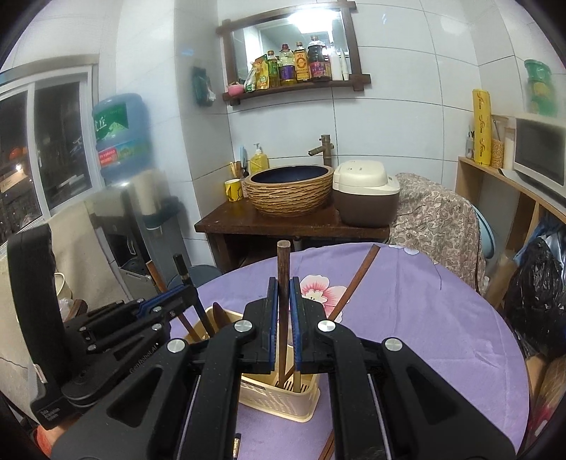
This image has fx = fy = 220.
Q: If I'm looking through this camera, how far away is the spot at pixel (x=440, y=338)? No need to be exact.
A: 0.27 meters
Q: I want to know how far the spot at pixel (x=358, y=57) is from the camera. No need to be exact.
A: 0.75 meters
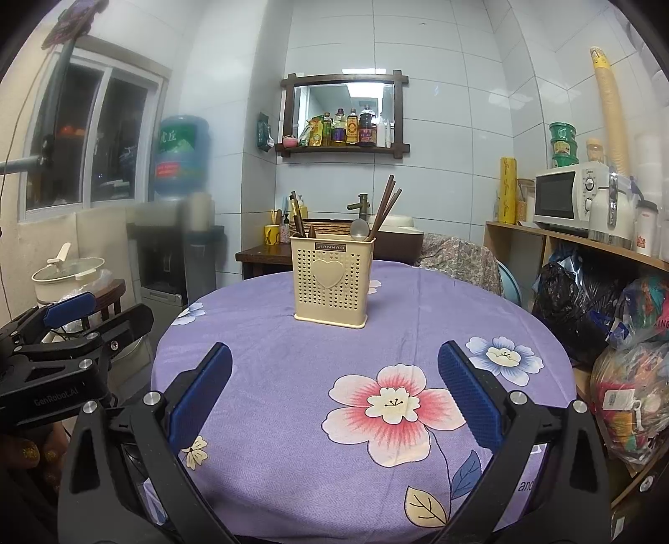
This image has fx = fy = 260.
Q: If I'm looking through this camera, how far away is the spot at pixel (x=463, y=295)? No need to be exact.
A: 0.60 meters
Q: I want to know how far the spot at pixel (x=348, y=125) is from the camera. No need to be exact.
A: 1.26 meters
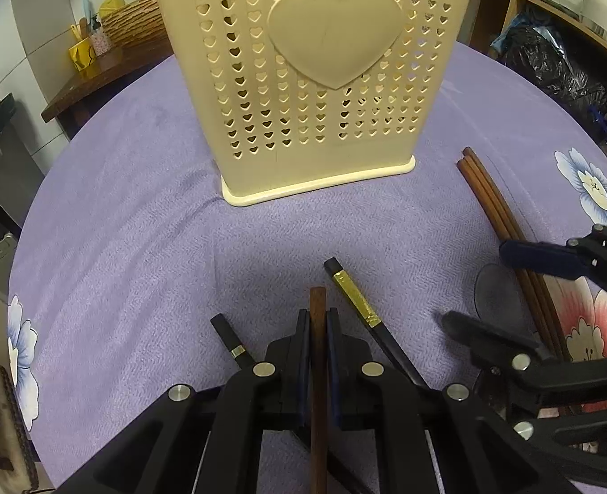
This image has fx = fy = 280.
Q: If I'm looking through this camera, how far away is the spot at pixel (x=347, y=403)? No need to be exact.
A: 0.07 meters
Q: I want to know how far the spot at pixel (x=185, y=458) is from the camera. No need to be exact.
A: 0.05 meters
